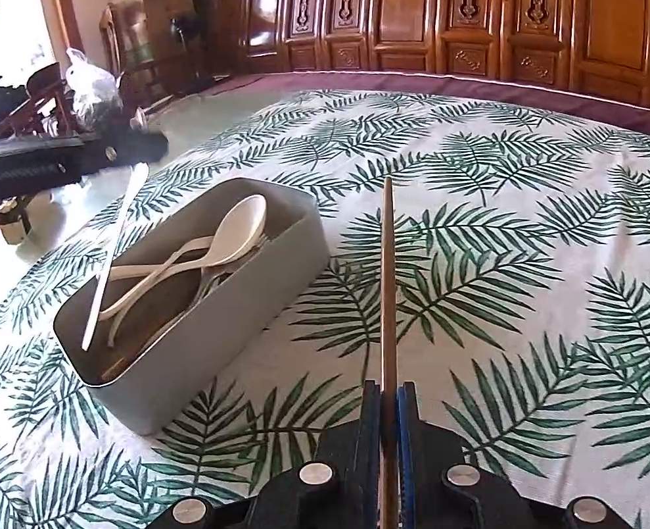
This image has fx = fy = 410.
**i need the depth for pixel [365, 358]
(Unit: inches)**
9.5 in

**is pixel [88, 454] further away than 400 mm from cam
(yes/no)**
No

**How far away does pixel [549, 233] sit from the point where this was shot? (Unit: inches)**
11.6 in

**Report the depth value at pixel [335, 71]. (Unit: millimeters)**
1417 mm

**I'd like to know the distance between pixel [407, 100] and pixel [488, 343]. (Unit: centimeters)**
50.1 cm

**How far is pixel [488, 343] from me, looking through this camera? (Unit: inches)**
9.0 in

